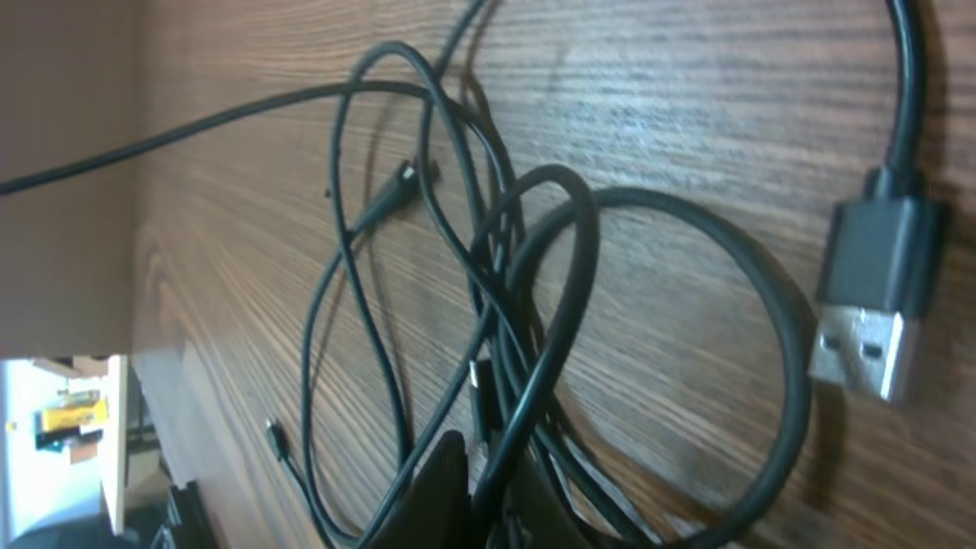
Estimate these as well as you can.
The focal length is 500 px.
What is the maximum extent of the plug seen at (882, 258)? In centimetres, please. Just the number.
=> 3.5
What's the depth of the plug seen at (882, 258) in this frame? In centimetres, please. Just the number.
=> 7.7
